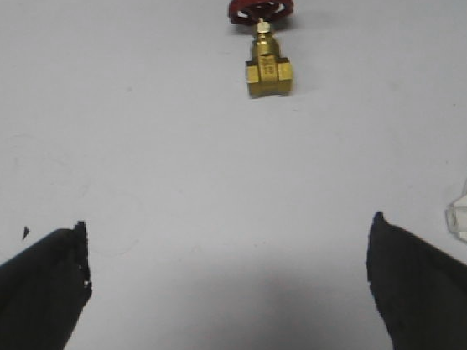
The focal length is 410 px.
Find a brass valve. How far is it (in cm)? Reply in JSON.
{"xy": [270, 75], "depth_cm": 31.5}
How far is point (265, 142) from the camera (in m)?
0.324
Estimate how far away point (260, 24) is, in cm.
32.1
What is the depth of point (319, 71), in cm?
33.8
